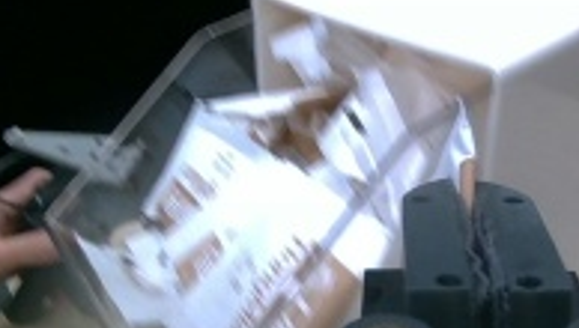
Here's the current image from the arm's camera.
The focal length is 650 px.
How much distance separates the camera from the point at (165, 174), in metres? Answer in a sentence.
The distance from the camera to the point at (165, 174) is 0.266 m.
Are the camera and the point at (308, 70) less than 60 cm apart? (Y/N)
Y.
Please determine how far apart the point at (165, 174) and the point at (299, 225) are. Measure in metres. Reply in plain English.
Straight-line distance, the point at (165, 174) to the point at (299, 225): 0.092 m.
